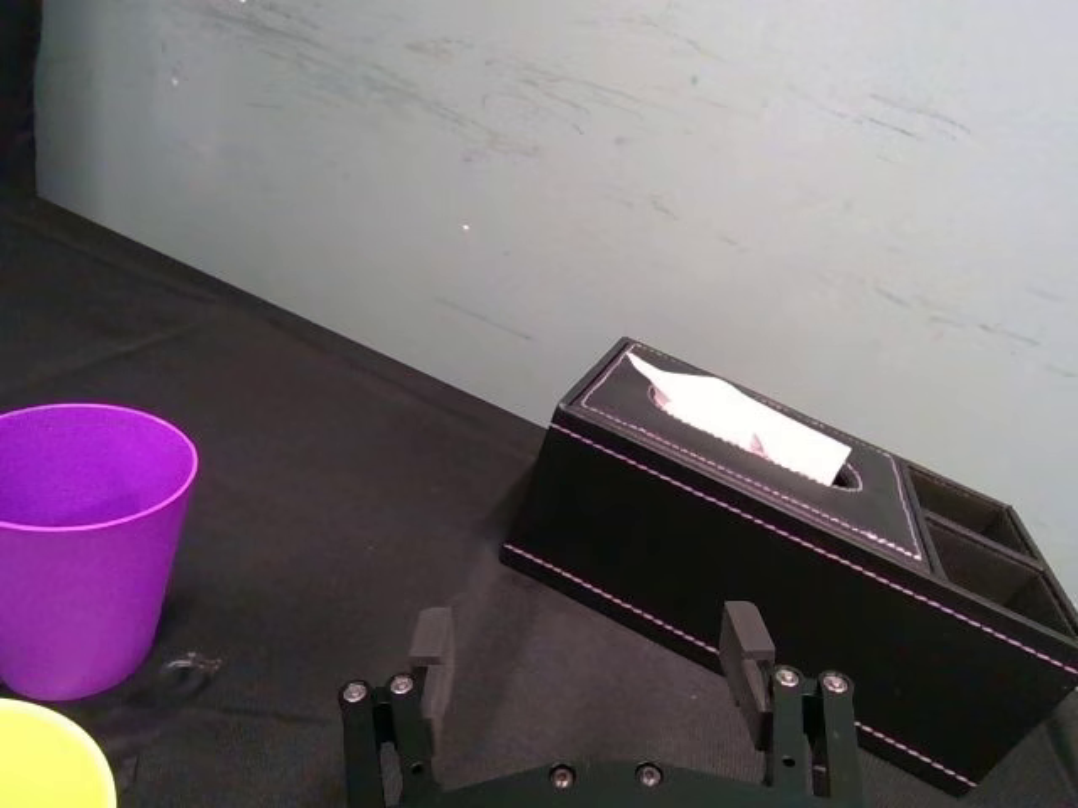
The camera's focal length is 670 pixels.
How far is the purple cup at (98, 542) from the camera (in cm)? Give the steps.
Real size ≈ 9.5 cm
Edge pixels: (98, 404), (98, 691)
Size in the image = 691 - 404 = 287 px
Distance = focal length * real size / size in the image = 670 * 9.5 / 287 = 22.2 cm
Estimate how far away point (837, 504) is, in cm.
29.9
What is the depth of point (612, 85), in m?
0.618
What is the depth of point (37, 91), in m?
0.833
